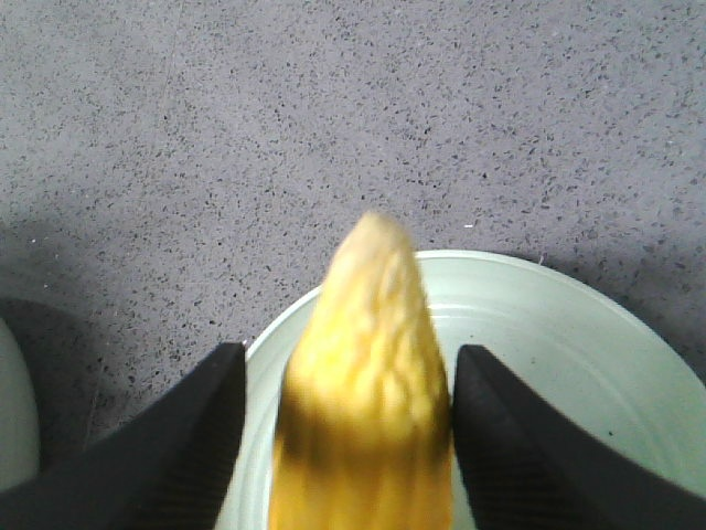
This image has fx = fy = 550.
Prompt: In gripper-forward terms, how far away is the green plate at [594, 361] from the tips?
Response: 0.074 m

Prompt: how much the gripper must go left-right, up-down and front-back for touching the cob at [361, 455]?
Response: 0.002 m right; 0.001 m down; 0.020 m back

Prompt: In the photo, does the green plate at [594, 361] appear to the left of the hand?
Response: no

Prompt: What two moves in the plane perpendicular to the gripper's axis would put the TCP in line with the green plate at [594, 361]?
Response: 0.091 m right; 0.041 m down

